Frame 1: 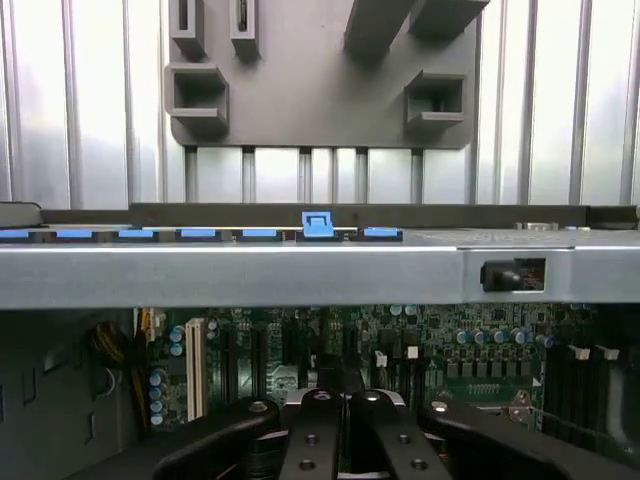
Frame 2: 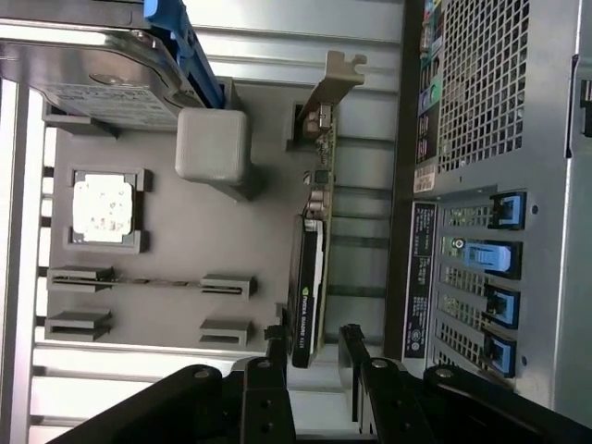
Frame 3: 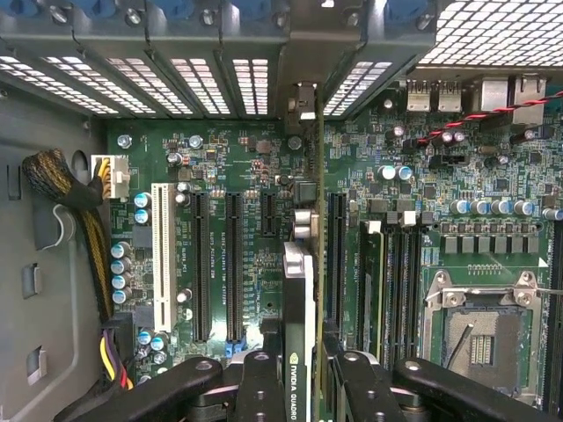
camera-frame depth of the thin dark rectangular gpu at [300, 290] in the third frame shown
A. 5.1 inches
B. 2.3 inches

A.

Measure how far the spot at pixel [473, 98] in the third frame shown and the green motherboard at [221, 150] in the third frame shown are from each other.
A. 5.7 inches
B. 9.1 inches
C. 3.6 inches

A.

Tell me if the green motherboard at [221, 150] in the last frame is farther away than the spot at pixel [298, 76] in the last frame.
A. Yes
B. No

A.

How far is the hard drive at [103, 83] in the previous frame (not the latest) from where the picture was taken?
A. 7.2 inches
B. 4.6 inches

A.

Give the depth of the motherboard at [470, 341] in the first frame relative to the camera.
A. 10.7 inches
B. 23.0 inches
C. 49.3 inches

A.

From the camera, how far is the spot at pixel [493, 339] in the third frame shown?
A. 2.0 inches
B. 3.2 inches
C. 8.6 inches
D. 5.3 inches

C.

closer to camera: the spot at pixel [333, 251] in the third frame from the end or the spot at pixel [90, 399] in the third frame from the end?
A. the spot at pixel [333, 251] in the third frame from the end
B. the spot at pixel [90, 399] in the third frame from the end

A.

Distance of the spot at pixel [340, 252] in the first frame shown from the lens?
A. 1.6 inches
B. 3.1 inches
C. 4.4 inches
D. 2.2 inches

C.

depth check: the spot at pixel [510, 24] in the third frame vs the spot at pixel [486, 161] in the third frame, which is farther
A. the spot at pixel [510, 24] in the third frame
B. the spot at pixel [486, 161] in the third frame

B.

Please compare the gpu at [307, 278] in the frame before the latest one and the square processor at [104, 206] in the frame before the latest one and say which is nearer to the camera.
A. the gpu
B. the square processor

A.

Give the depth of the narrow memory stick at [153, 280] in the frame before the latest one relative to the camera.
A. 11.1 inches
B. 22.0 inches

A.

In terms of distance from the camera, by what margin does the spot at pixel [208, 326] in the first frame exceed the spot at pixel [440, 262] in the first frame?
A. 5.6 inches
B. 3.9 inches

A.

